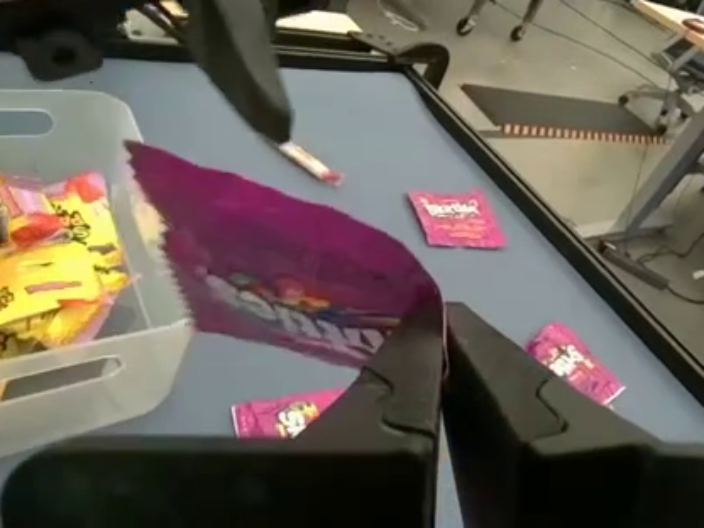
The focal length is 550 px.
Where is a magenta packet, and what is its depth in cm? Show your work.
Pixel: (559, 349)
Endpoints: (540, 331), (610, 401)
Size in the image = √((610 − 540)² + (401 − 331)²) = 99 px
Actual size ≈ 7.2 cm
Distance = focal length × actual size / size in the image = 550 × 7.2 / 99 = 40.0 cm
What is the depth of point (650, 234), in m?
2.53
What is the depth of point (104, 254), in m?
0.34
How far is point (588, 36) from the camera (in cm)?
469.5
